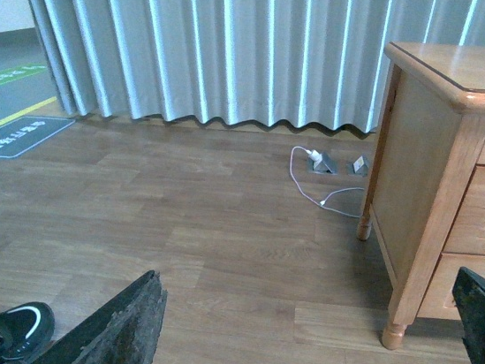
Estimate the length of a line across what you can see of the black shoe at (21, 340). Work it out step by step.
True span ~ 10.1 cm
Edge pixels: (21, 306), (21, 360)
Span in pixels = 360 - 306 = 54 px
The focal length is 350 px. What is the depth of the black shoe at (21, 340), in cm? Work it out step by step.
Distance from the camera = focal length * true span / span in pixels = 350 * 10.1 / 54 = 65.5 cm
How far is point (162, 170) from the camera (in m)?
1.366
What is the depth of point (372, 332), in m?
0.753
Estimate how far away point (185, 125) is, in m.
1.791
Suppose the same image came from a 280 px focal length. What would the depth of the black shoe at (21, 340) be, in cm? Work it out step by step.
Distance from the camera = focal length * true span / span in pixels = 280 * 10.1 / 54 = 52.4 cm
